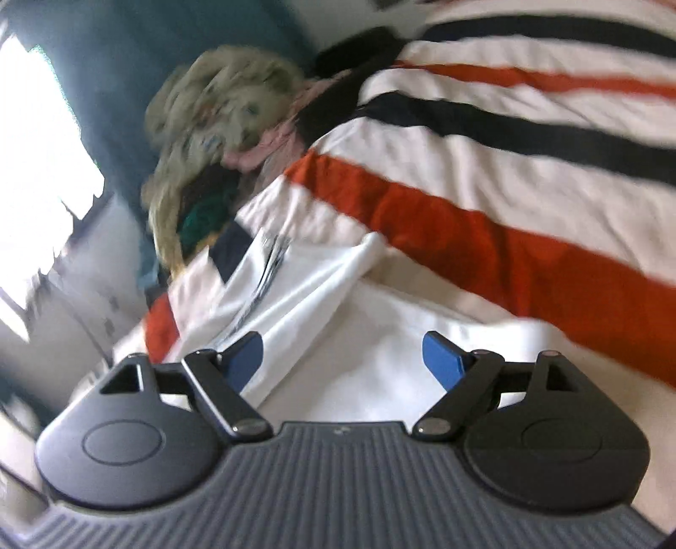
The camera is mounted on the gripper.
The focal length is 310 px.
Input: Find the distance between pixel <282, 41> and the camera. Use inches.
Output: about 57.5 inches
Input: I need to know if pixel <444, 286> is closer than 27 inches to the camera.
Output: yes
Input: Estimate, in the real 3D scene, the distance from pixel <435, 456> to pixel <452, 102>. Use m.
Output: about 0.530 meters
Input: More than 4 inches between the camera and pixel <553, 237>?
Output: yes
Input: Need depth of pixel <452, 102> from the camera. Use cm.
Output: about 45.3 centimeters
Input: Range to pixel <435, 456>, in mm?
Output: about 49 millimeters
